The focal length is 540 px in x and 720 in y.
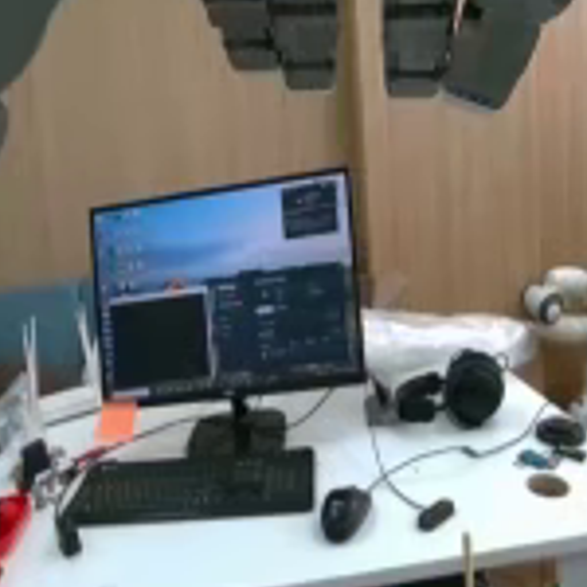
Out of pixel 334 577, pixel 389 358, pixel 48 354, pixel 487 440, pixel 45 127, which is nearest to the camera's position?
pixel 334 577

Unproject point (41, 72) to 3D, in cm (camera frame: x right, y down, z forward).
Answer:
(-130.0, -85.9, 262.8)

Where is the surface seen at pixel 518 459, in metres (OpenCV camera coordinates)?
(0.378, 0.211, 0.945)

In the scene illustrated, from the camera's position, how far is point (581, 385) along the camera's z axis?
117.28 inches

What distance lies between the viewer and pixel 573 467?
909 mm

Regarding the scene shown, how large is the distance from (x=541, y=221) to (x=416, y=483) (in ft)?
7.201

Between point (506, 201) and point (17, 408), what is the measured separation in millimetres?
2368

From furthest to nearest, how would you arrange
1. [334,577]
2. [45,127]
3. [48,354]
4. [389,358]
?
[45,127] → [48,354] → [389,358] → [334,577]

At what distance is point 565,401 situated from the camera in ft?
9.810

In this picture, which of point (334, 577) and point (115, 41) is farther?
point (115, 41)

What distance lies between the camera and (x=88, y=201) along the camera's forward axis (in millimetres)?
2727

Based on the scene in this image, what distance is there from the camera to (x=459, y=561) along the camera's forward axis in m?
0.756

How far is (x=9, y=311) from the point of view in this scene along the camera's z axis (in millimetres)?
2431

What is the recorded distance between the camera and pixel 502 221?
2737mm

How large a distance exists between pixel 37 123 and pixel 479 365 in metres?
2.445

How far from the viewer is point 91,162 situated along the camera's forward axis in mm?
2705

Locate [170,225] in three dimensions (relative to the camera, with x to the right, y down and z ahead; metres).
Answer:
(-0.253, -0.106, 1.081)

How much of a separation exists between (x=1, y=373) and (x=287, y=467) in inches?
72.68

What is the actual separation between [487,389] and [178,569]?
2.024ft

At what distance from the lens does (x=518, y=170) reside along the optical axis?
272.0 cm

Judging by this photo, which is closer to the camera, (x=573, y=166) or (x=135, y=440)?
(x=135, y=440)

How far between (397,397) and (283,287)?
288mm

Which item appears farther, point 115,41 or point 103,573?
point 115,41
